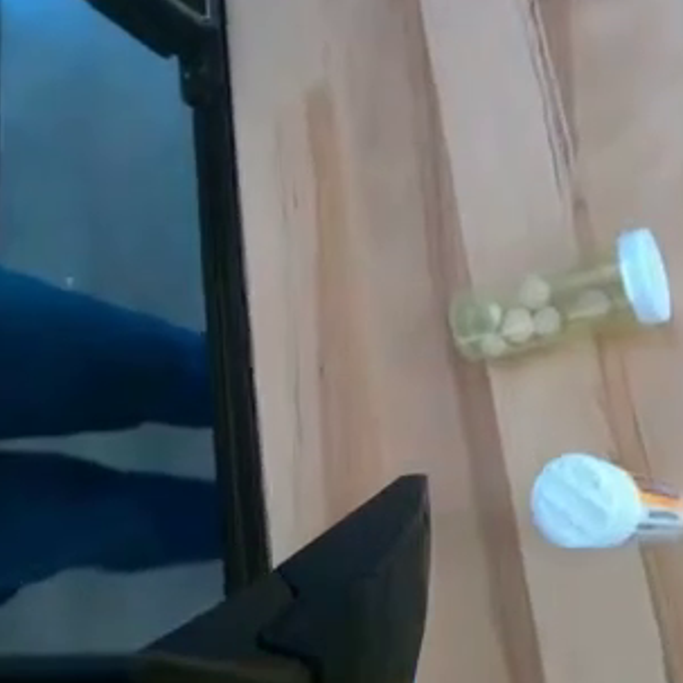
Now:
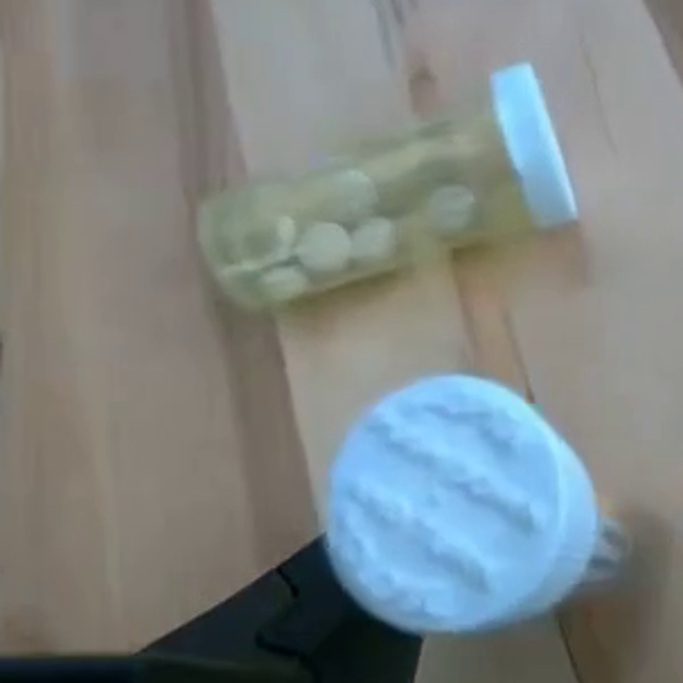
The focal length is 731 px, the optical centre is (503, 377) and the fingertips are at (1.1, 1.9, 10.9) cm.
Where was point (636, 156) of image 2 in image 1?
out of view
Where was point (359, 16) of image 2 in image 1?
[541, 161]
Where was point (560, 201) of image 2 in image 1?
[656, 315]
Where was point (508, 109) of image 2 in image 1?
[627, 265]
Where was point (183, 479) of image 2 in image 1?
[431, 453]
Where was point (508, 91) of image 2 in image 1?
[628, 252]
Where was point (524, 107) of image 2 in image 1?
[637, 261]
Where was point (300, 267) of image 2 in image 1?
[504, 338]
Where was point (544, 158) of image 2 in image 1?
[646, 292]
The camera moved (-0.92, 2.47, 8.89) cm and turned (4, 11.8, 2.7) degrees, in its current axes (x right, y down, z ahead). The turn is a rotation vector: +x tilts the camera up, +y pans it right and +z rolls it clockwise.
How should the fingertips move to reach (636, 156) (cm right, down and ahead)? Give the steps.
Match in image 1: out of view, so can't triangulate
Depth ~ 13.4 cm
Right of the camera = (x - centre x) * depth / focal length = (636 - 503) * 13.4 / 731 = 2.4 cm
Down from the camera = (y - centre y) * depth / focal length = (156 - 377) * 13.4 / 731 = -4.1 cm
Offset = (right, down, depth) - fingertips = (2.4, -4.1, 13.4) - (1.1, 1.9, 10.9) = (1.3, -6.0, 2.5) cm
Between the fingers? no
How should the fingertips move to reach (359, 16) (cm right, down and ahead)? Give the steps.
Match in image 1: (541, 161)
Lens distortion: small
Corrected for the turn = (541, 161) rotated by (-4, -11.8, -2.7) degrees = (381, 215)
Shift in y = 215 - 16 = 199 px
Pixels from centre = 215 - 377 = -162 px
Depth = (focal length * move down - pixels from centre * move ahead) / shift = (731 * 2.47 - (-162) * 8.89) / 199 = (1805.57 - (-1440.18)) / 199 = 3245.75 / 199 = 16.3 cm
Right of the camera = (x - centre x) * depth / focal length = (359 - 503) * 16.3 / 731 = -3.2 cm
Down from the camera = (y - centre y) * depth / focal length = (16 - 377) * 16.3 / 731 = -8.0 cm
Offset = (right, down, depth) - fingertips = (-3.2, -8.0, 16.3) - (1.1, 1.9, 10.9) = (-4.3, -9.9, 5.4) cm
Between the fingers? no
